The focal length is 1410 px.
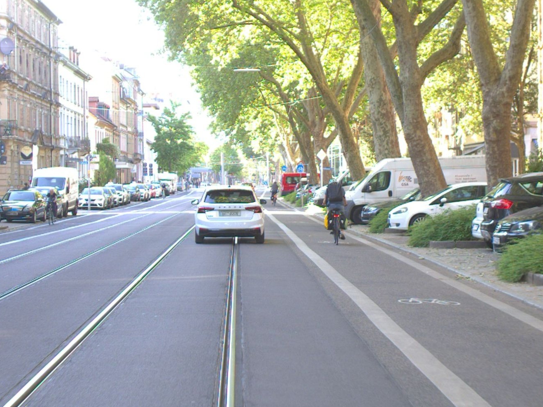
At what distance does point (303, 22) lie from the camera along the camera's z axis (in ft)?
233

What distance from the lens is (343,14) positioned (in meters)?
70.8

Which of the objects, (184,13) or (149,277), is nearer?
(149,277)

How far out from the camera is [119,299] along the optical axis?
57.6ft

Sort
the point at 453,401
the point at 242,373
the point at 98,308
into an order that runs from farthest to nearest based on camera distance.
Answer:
the point at 98,308
the point at 242,373
the point at 453,401

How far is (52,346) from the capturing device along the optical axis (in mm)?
12681

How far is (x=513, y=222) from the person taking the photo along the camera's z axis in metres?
25.2

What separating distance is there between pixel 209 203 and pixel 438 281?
12.8m

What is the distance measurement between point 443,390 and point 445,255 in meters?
18.5

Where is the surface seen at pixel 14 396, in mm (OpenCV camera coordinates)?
(-1779, 1331, 9729)

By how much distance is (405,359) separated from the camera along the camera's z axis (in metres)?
12.1

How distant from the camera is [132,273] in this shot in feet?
73.2

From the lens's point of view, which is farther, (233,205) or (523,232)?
(233,205)

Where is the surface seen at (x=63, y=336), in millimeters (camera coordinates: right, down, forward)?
(-1984, 1259, 13420)

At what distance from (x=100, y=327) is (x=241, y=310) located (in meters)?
2.62

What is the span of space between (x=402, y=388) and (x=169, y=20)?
54.9 m

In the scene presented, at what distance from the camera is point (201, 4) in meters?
63.3

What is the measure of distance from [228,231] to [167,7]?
31.3 meters

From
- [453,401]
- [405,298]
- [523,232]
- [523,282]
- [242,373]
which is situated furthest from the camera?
[523,232]

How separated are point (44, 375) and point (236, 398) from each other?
6.02 feet

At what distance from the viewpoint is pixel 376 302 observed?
17564mm

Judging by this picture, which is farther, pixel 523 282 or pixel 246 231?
pixel 246 231

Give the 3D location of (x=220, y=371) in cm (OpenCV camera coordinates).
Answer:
(-41, 132, 1113)
